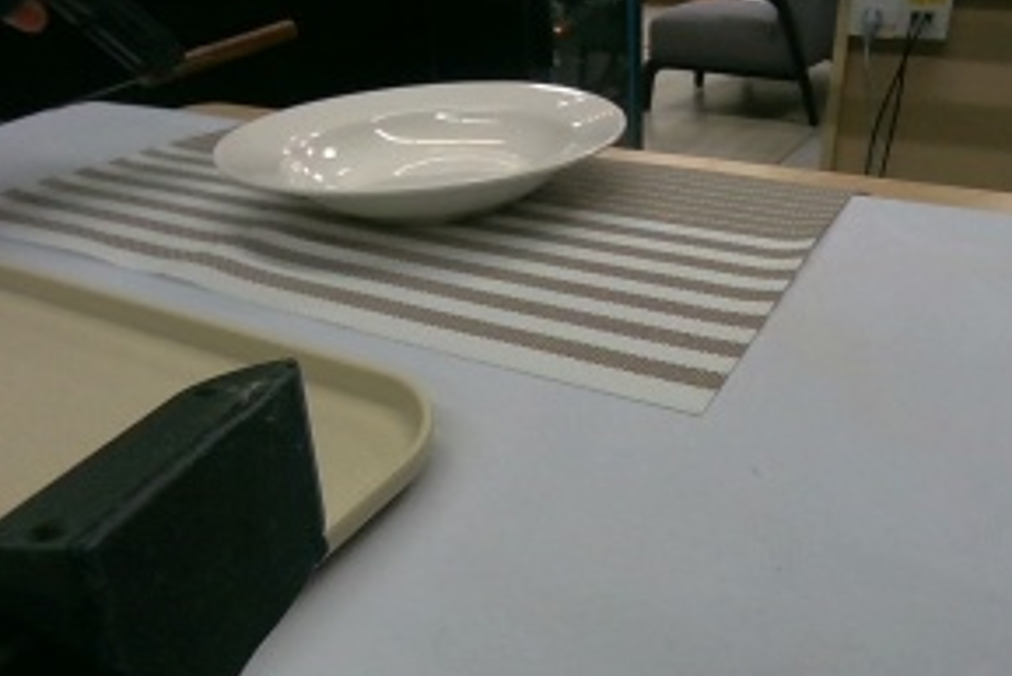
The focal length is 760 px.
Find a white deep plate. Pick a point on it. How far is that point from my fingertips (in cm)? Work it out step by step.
Where the fingertips would meet: pixel (685, 461), depth ≈ 11.2 cm
White deep plate: pixel (418, 141), depth ≈ 46.9 cm
Forward = object depth − fingertip depth = 46.9 − 11.2 = 35.7 cm
Right of the fingertips ≈ -13.6 cm
Down from the fingertips ≈ -17.1 cm
Distance = √(forward² + right² + down²) = √(35.7² + (-13.6)² + (-17.1)²) = 41.9 cm
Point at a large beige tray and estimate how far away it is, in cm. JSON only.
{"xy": [57, 366], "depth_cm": 27.4}
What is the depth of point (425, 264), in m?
0.344
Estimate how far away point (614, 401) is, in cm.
24.8
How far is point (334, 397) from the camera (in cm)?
25.3
